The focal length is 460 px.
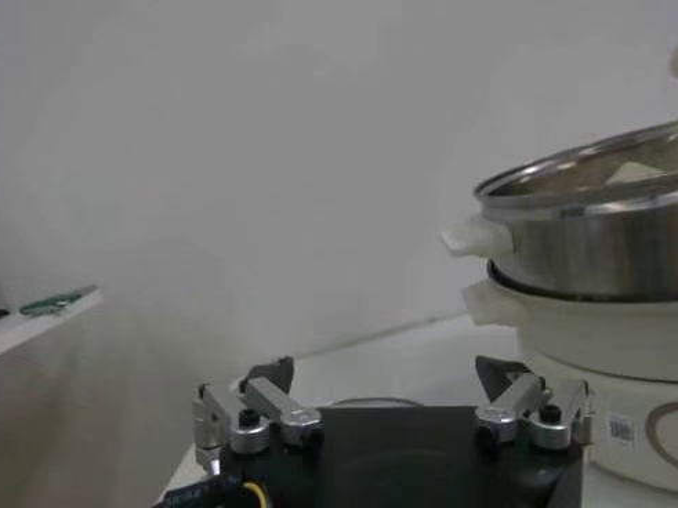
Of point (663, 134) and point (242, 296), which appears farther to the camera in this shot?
point (242, 296)

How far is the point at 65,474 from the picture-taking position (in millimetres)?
825

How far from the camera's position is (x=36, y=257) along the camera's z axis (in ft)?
2.46

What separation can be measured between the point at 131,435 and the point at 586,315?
0.78 meters

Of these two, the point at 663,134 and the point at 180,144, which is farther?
the point at 180,144

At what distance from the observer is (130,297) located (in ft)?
2.46

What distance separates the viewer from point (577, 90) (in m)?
0.64

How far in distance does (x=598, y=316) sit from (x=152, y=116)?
2.149 ft

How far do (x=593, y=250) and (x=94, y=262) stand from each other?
0.72 meters

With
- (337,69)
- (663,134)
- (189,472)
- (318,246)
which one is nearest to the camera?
(663,134)

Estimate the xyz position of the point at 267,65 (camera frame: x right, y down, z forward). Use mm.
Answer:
(-104, -273, 666)

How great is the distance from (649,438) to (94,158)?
2.516 ft

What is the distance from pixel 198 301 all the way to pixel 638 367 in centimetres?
62.7

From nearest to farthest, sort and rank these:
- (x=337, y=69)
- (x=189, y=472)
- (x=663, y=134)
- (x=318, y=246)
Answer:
(x=663, y=134)
(x=189, y=472)
(x=337, y=69)
(x=318, y=246)

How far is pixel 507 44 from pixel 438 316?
16.31 inches

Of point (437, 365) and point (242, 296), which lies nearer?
point (437, 365)

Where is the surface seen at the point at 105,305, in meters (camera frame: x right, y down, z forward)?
(-0.380, 0.085, 0.756)

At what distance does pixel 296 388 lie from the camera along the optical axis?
0.63 m

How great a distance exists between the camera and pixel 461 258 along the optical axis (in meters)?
0.70

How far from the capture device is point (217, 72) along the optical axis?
0.67m

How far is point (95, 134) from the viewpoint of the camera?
2.314ft

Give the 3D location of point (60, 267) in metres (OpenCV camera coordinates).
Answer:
(-0.449, 0.021, 0.749)

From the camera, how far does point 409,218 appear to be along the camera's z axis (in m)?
0.69
